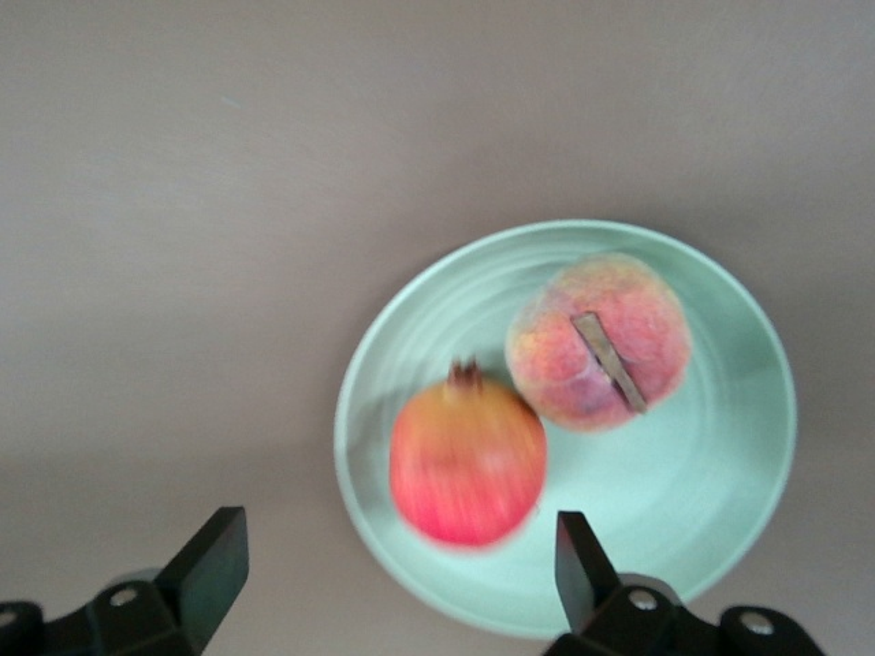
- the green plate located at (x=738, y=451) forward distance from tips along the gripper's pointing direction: 4 inches
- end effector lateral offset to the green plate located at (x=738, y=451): 7 inches right
